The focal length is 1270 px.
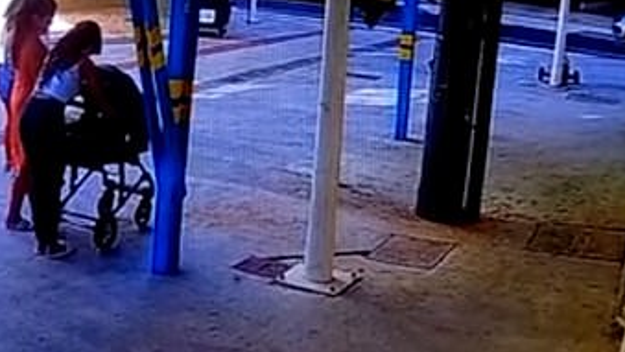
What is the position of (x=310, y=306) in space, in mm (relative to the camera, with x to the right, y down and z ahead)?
(-9, 617, 5995)

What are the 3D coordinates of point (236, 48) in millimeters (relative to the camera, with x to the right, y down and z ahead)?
(-945, -1589, 15880)

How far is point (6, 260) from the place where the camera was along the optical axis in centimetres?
632

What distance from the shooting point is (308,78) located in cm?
1373

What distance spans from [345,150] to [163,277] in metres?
3.88

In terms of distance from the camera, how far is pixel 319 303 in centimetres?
606

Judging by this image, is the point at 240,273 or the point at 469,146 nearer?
the point at 240,273

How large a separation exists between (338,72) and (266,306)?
1.19m

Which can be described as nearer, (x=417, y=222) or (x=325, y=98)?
(x=325, y=98)

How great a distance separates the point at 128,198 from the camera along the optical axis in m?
7.37

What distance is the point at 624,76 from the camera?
16.4 m

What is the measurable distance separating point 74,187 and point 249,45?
30.5 ft

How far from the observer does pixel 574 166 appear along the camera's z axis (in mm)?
9896

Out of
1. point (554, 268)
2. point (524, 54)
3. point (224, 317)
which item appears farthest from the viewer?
point (524, 54)

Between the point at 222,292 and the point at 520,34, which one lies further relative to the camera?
the point at 520,34

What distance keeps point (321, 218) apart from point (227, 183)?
2177 millimetres

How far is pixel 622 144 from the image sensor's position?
1102 centimetres

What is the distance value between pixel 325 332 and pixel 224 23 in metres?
11.8

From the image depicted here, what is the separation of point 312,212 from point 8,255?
61.3 inches

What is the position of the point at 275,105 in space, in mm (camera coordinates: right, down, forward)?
(-339, -643, 11678)

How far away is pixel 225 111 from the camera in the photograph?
11152 mm

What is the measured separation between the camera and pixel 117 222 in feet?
23.1

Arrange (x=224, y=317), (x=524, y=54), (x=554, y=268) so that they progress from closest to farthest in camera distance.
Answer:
(x=224, y=317), (x=554, y=268), (x=524, y=54)
